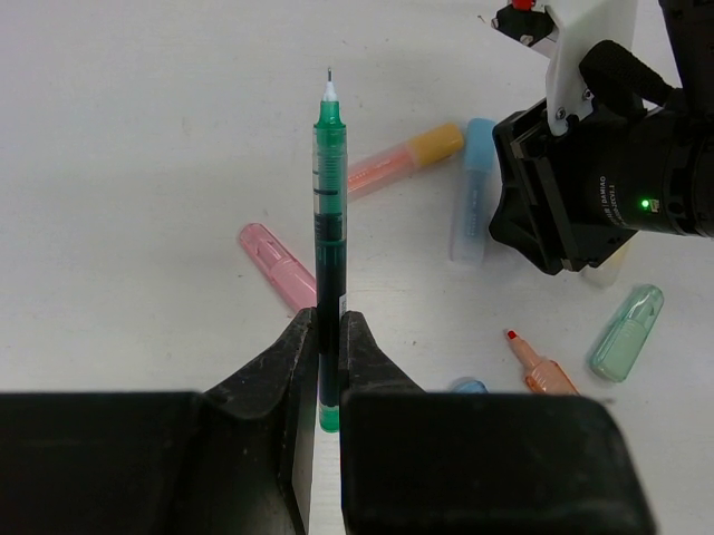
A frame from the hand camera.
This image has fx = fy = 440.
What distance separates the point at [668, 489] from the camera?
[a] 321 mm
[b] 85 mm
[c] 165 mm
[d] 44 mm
[a] 321 mm
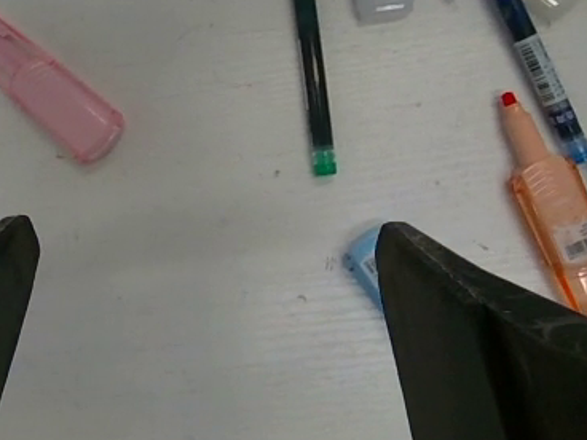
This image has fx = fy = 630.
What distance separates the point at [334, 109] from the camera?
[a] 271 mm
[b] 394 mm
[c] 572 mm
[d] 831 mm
[a] 271 mm
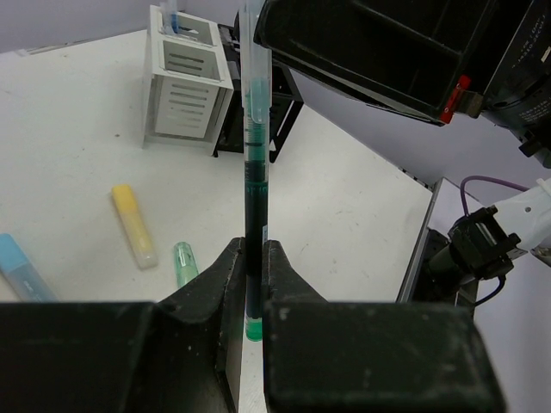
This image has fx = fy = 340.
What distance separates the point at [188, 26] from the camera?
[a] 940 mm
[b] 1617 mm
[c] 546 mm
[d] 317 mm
[c] 546 mm
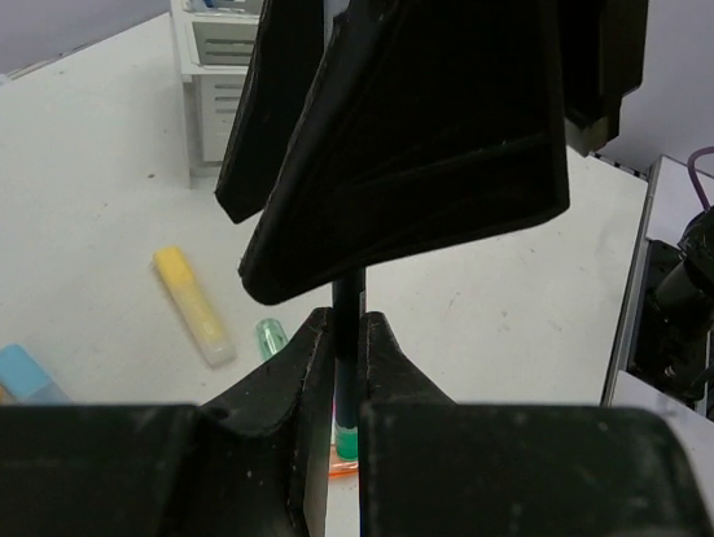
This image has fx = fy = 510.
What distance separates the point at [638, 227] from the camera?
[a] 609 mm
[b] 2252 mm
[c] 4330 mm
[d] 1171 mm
[a] 609 mm
